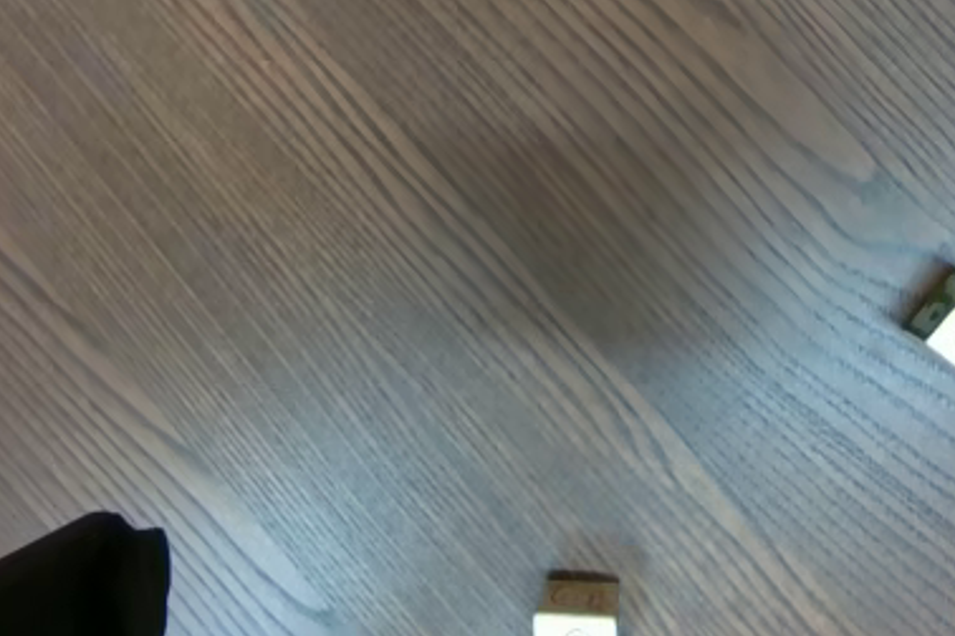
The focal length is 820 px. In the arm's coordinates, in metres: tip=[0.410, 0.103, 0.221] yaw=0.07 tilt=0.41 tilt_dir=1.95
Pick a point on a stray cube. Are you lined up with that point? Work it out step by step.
Stray cube: pixel (574, 622)
Spot straight below the gripper: (613, 325)
Gap right in the picture ≈ -0.012 m
Gap up in the picture ≈ -0.107 m
Picture right, in the arm's axes = (cos(yaw), sin(yaw)) = (cos(0.07), sin(0.07)) = (0.998, 0.070)
Picture up, in the arm's axes = (-sin(yaw), cos(yaw)) = (-0.070, 0.998)
Move = gap right * picture right + gap up * picture up = -0.012 * (0.998, 0.070) + (-0.107) * (-0.070, 0.998) = (-0.004, -0.108) m
New position = tip + move = (0.410, 0.103) + (-0.004, -0.108) = (0.406, -0.005) m
Length of the move = sqrt((-0.004)^2 + (-0.108)^2) = 0.108 m
Lined up (within 0.02 m)? 0.108 >= 0.02, so no
